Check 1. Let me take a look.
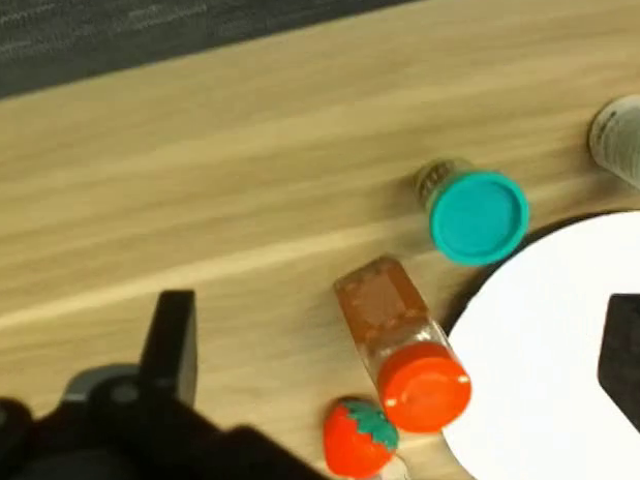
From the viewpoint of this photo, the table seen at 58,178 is 16.0 inches away.
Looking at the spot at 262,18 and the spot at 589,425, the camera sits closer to the spot at 589,425.
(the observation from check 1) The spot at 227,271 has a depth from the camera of 17.4 inches.
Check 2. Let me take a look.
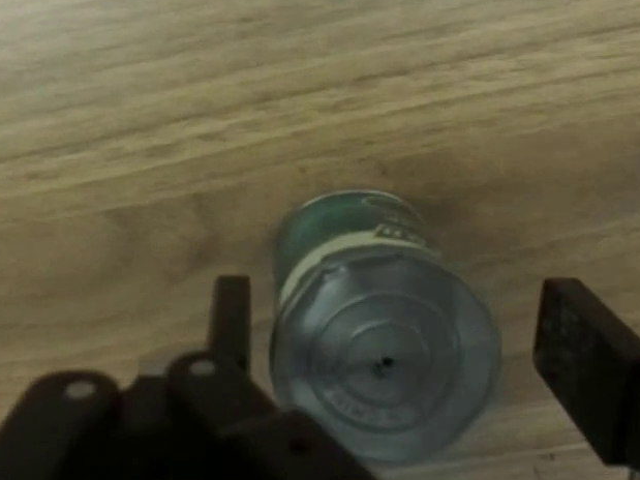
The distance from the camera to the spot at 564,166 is 8.2 inches.
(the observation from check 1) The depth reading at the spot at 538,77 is 16.7 inches.
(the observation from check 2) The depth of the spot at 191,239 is 8.2 inches.
